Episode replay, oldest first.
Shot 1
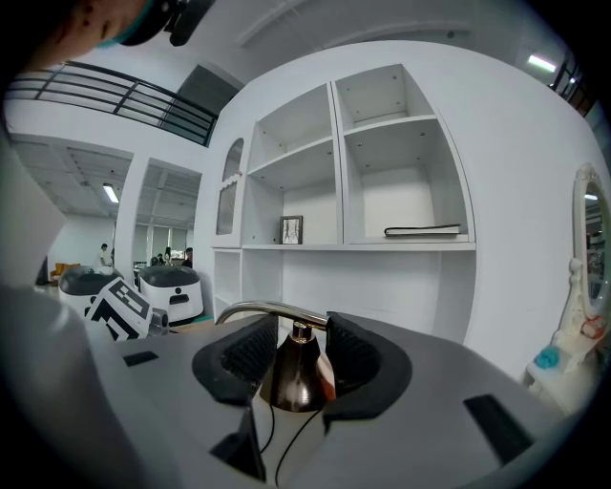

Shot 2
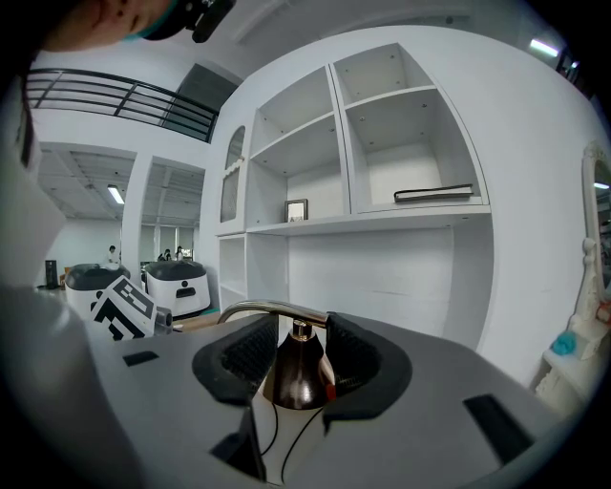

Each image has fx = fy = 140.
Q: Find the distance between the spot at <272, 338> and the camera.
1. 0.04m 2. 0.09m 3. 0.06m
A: 2.
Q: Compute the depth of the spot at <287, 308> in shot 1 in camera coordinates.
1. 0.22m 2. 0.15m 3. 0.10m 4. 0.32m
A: 3.
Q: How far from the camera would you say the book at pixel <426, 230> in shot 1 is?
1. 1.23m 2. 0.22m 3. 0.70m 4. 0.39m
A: 2.
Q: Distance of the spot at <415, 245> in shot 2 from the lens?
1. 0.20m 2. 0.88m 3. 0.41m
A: 3.
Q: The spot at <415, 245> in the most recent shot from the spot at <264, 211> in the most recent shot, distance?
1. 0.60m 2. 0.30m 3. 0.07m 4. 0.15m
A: 1.
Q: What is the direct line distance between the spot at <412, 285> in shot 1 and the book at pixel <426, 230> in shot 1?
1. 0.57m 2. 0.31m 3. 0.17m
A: 2.
